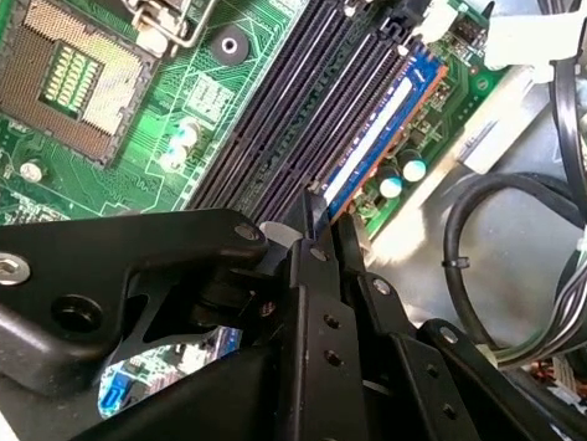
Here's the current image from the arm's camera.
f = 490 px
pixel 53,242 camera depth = 79 millimetres.
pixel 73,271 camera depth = 76 millimetres.
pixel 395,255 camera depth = 205 millimetres.
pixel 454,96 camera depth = 165 millimetres.
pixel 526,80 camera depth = 167 millimetres.
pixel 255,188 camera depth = 173 millimetres.
